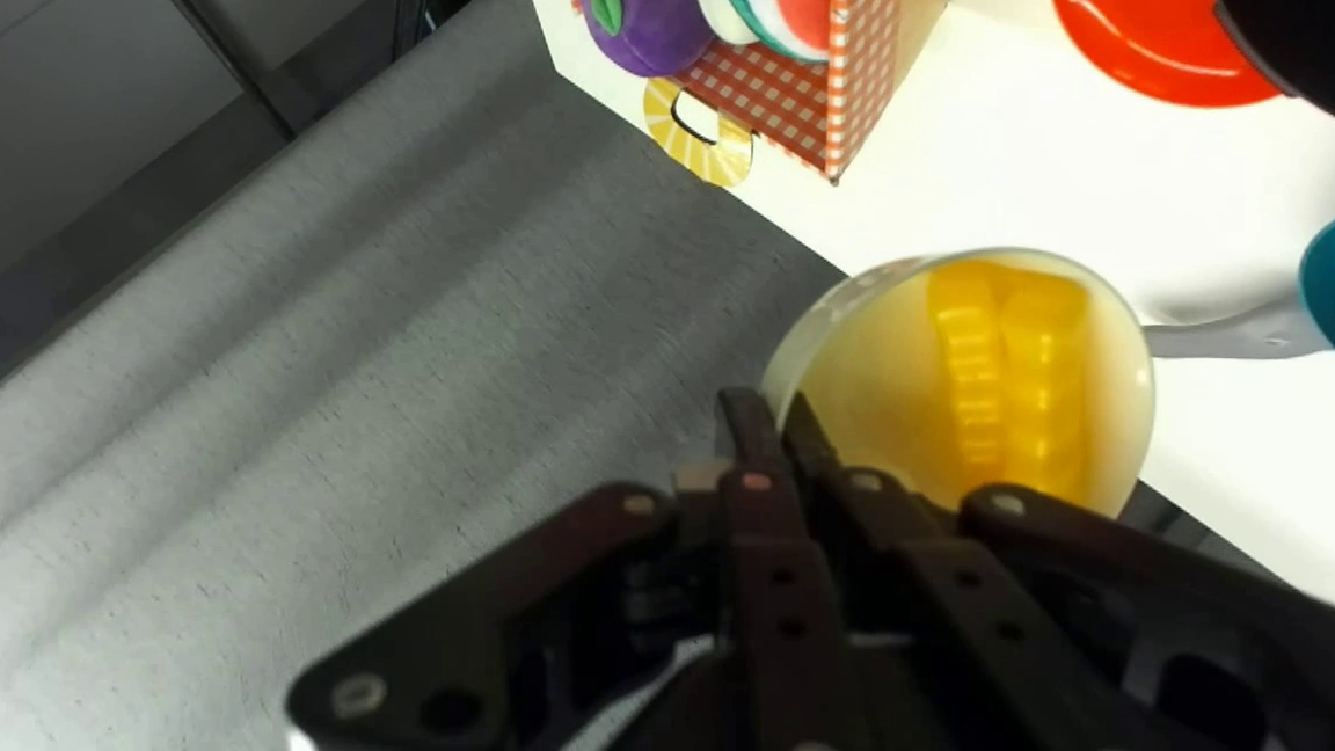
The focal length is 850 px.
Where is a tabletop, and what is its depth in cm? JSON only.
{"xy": [1014, 170], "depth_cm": 44.1}
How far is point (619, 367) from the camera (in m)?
1.25
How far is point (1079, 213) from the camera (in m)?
0.43
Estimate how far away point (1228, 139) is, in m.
0.34
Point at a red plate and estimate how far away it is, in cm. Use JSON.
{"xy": [1140, 27], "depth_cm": 31.7}
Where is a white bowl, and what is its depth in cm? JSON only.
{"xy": [870, 381], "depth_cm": 18.5}
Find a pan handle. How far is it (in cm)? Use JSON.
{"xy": [1223, 340], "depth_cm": 38.3}
